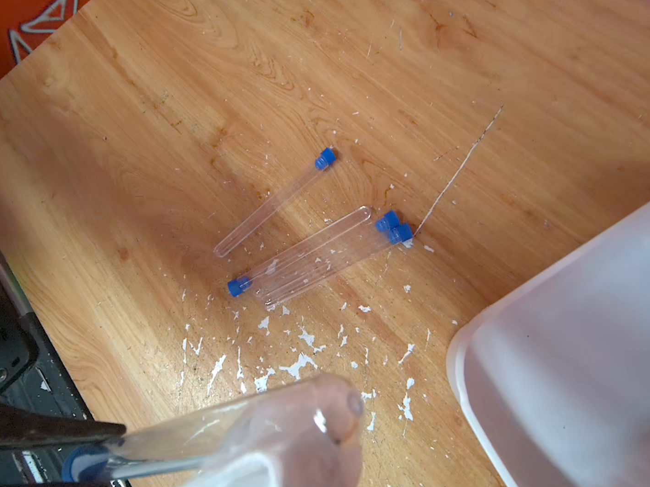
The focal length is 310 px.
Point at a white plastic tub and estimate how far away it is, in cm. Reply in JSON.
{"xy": [602, 371], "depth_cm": 25.7}
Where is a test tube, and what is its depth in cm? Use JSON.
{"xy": [326, 159], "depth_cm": 33.2}
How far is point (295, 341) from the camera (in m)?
0.30
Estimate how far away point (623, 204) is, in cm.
29.0
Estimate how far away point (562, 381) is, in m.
0.26
